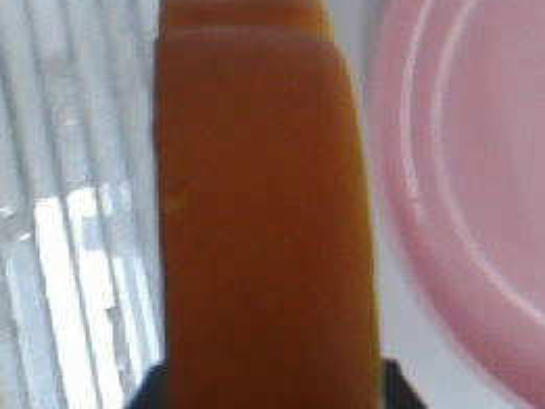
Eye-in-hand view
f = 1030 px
> What's the depth of the surface at (464,274) in this frame? Tell me briefly.
The surface at (464,274) is at a depth of 0.331 metres.
> Tell me: the surface at (124,130) or the surface at (316,78), which is nearer the camera? Answer in a sentence.
Between the surface at (124,130) and the surface at (316,78), the lens is nearest to the surface at (316,78).
> Which of the two, the surface at (274,115) or the surface at (512,291), is further from the camera? Answer in a sentence.
Checking the surface at (274,115) against the surface at (512,291), the farther from the camera turns out to be the surface at (512,291).
> What's the camera depth reading for the surface at (335,176)? Answer in a sentence.
In camera coordinates, the surface at (335,176) has a depth of 0.082 metres.
> What's the depth of the surface at (205,222) in this frame? Tell me briefly.
The depth of the surface at (205,222) is 0.080 metres.
> Taking depth into account, what's the distance between the surface at (316,78) and the surface at (464,274)? Answer in a sentence.
The surface at (316,78) and the surface at (464,274) sit about 0.254 metres from each other.
